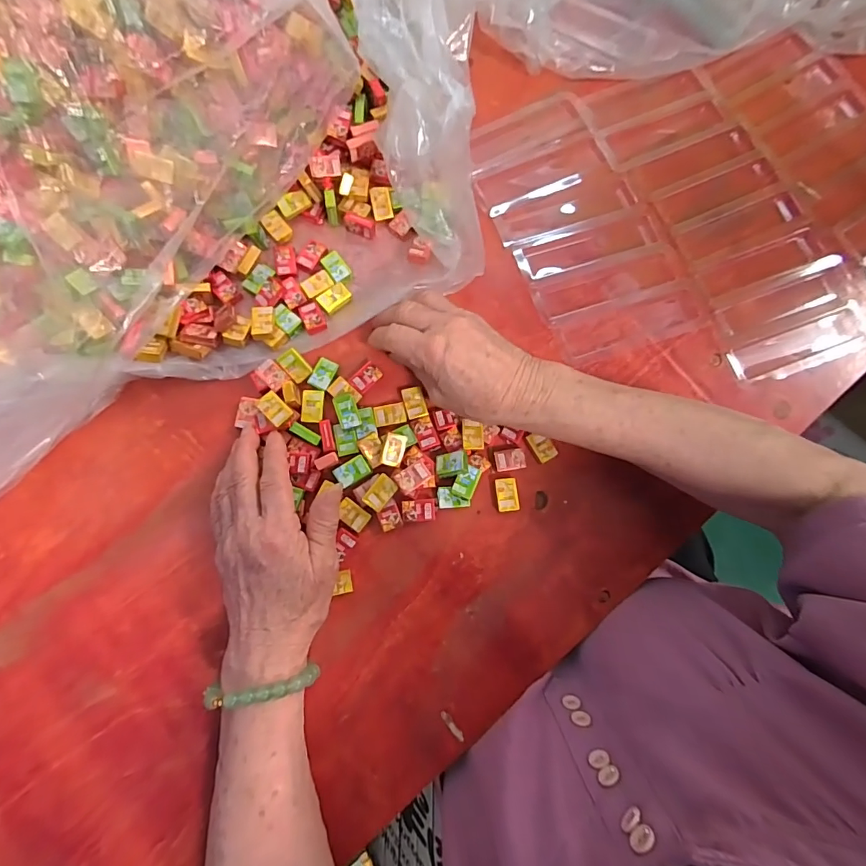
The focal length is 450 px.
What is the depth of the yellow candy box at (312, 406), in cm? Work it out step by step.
Edge pixels: (312, 389), (312, 423)
True span ~ 2.7 cm
Apparent span = 423 - 389 = 34 px
Depth = focal length * true span / apparent span = 450 * 2.7 / 34 = 35.7 cm
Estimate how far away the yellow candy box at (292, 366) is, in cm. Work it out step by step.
Edge pixels: (283, 352), (307, 378)
True span ~ 2.8 cm
Apparent span = sqrt((307 - 283)**2 + (378 - 352)**2) = 35 px
Depth = focal length * true span / apparent span = 450 * 2.8 / 35 = 36.0 cm
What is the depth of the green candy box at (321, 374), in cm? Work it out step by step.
Edge pixels: (330, 360), (316, 388)
True span ~ 2.6 cm
Apparent span = sqrt((330 - 316)**2 + (388 - 360)**2) = 31 px
Depth = focal length * true span / apparent span = 450 * 2.6 / 31 = 37.7 cm
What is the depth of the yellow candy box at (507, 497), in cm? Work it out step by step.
Edge pixels: (504, 477), (509, 512)
True span ~ 2.8 cm
Apparent span = sqrt((509 - 504)**2 + (512 - 477)**2) = 35 px
Depth = focal length * true span / apparent span = 450 * 2.8 / 35 = 36.0 cm
